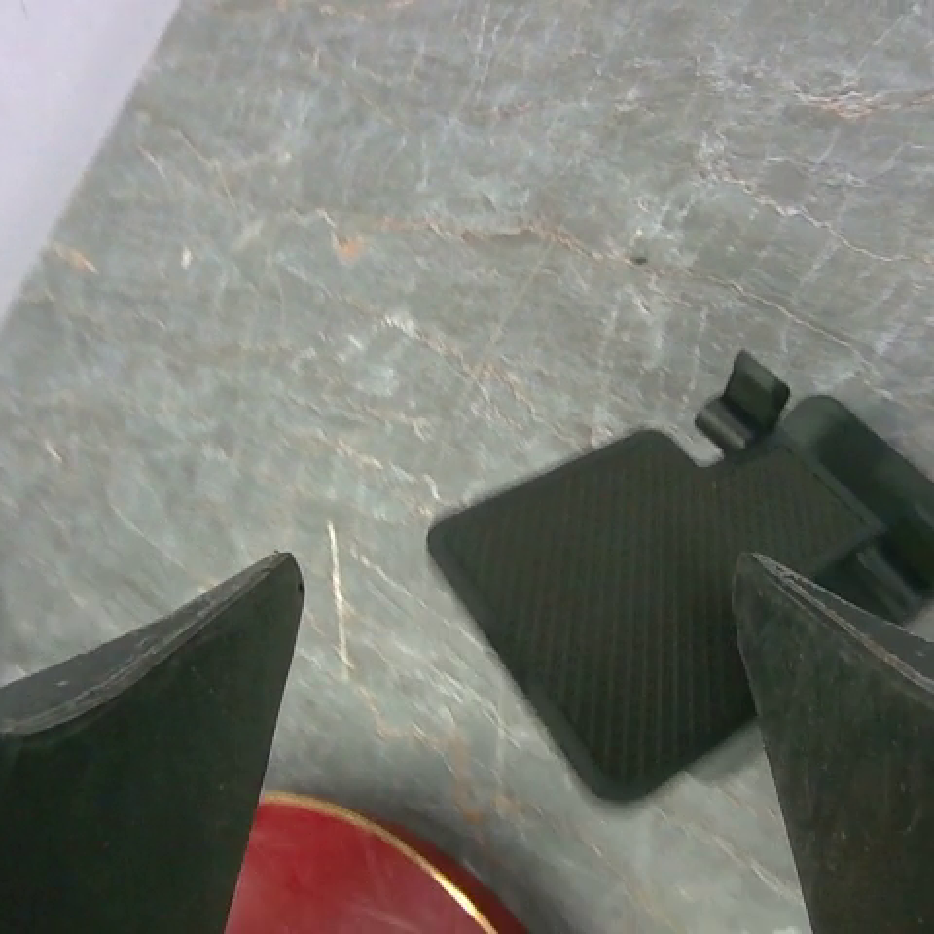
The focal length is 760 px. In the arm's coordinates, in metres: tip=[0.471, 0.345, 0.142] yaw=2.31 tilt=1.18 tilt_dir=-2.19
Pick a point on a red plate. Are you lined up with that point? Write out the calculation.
Red plate: pixel (323, 866)
Where the gripper would land if lowered vertically: (523, 576)
Gap right in the image: about -0.156 m
Gap up in the image: about -0.093 m
Image right, in the arm's axes = (cos(yaw), sin(yaw)) = (cos(2.31), sin(2.31)) = (-0.674, 0.739)
Image up, in the arm's axes = (-sin(yaw), cos(yaw)) = (-0.739, -0.674)
Move = gap right * image right + gap up * image up = -0.156 * (-0.674, 0.739) + (-0.093) * (-0.739, -0.674) = (0.174, -0.053) m
New position = tip + move = (0.471, 0.345) + (0.174, -0.053) = (0.645, 0.292) m
Length of the move = sqrt(0.174^2 + (-0.053)^2) = 0.182 m
Lined up (within 0.02 m)? 0.182 >= 0.02, so no
